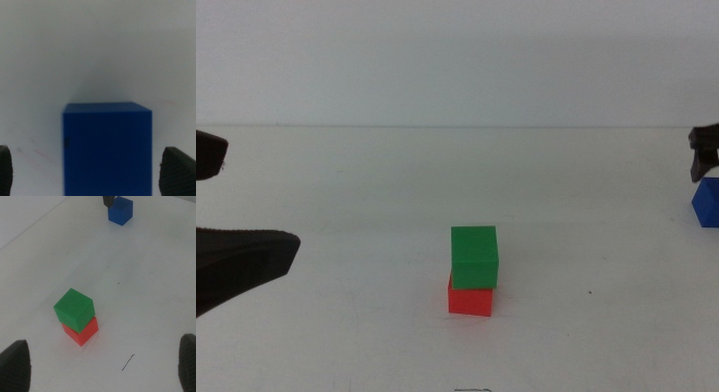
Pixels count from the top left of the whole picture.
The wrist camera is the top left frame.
The forward distance from the fingertips along the tool axis to the blue cube at (x=107, y=147) is 0.7 inches.
Lining my fingers up with the blue cube at (x=107, y=147) takes a sideways move of 0.5 inches right.
